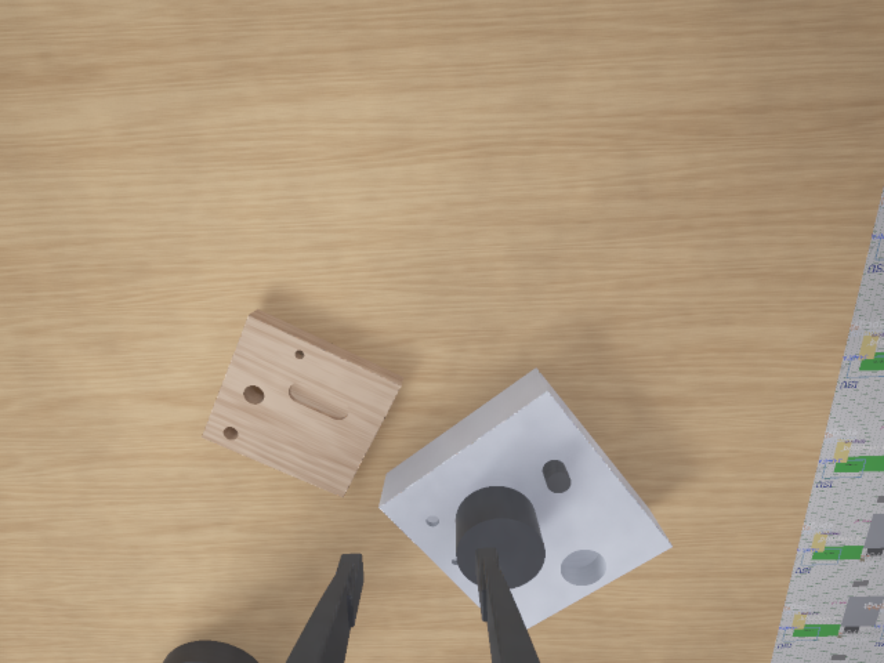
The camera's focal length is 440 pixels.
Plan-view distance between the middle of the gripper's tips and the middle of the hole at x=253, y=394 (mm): 112
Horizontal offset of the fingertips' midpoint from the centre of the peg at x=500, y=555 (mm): 73
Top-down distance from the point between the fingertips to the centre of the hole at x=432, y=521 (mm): 63
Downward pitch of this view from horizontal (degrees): 73
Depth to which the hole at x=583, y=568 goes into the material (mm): 15
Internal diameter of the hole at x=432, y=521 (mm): 8
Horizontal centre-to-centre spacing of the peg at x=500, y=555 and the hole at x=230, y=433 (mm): 176
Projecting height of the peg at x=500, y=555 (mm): 28
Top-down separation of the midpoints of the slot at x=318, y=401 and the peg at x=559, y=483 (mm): 148
